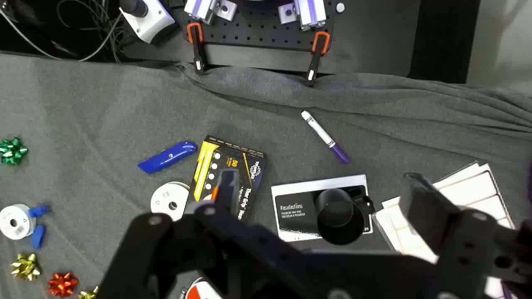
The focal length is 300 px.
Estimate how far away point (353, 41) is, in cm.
62.9
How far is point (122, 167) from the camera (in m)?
0.703
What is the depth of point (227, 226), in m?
0.106
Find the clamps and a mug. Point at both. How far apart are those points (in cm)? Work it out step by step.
Clamps: pixel (315, 62), depth ≈ 60.6 cm
Mug: pixel (339, 214), depth ≈ 60.3 cm
Offset across the image ≈ 30.4 cm
Depth offset = 60.6 - 60.3 = 0.3 cm
Total distance = sqrt(offset across the image^2 + depth offset^2) = sqrt(30.4^2 + 0.3^2) = 30.4 cm
